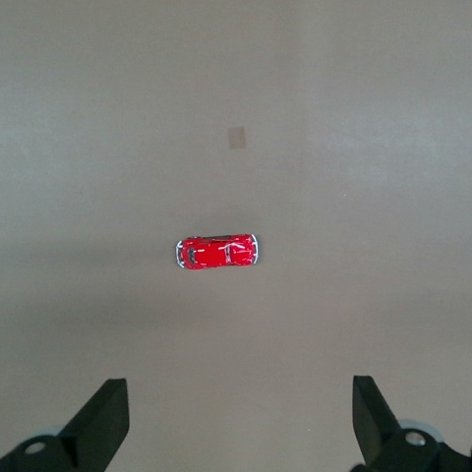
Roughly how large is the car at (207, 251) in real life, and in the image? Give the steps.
Physical size: about 11.8 cm
Opposite edges: (176, 253), (258, 249)
Apparent size = sqrt((258 - 176)^2 + (253 - 249)^2) = 82 px
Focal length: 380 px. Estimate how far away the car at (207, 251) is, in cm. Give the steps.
Distance = focal length * physical size / apparent size = 380 * 11.8 / 82 = 54.7 cm
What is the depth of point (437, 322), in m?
0.60
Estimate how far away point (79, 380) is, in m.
0.58
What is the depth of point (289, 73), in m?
0.53
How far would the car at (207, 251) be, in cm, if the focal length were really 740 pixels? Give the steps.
Distance = focal length * physical size / apparent size = 740 * 11.8 / 82 = 106.5 cm
